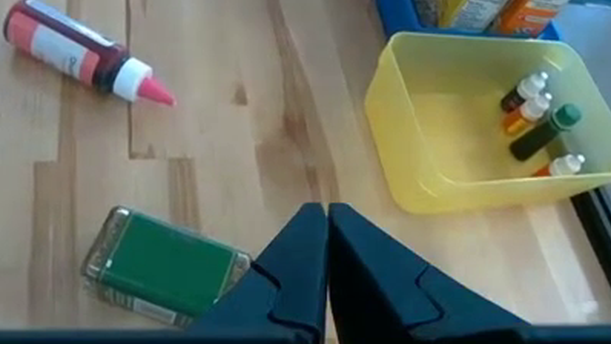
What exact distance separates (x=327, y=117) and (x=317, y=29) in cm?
9.2

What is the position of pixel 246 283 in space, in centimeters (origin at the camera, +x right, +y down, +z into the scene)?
(-0.8, 1.5, 7.1)

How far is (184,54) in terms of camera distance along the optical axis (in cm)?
38.0

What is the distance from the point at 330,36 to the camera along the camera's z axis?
0.44m

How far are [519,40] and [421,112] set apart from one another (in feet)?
0.32

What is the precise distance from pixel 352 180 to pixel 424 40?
4.67 inches

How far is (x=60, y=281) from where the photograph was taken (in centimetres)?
28.1

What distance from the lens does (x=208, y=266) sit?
0.27 meters

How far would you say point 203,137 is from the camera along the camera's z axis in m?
0.35

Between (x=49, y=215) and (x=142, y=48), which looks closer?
(x=49, y=215)

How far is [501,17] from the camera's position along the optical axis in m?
0.42

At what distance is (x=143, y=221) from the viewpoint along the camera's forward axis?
0.27 metres

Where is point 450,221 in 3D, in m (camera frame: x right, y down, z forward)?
(0.109, 0.037, 0.384)

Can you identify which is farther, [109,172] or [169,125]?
[169,125]

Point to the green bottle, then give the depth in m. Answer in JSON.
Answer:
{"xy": [166, 269], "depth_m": 0.262}

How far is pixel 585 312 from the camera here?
0.38 m

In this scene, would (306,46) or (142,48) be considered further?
(306,46)

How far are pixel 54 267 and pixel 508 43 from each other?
0.37 metres
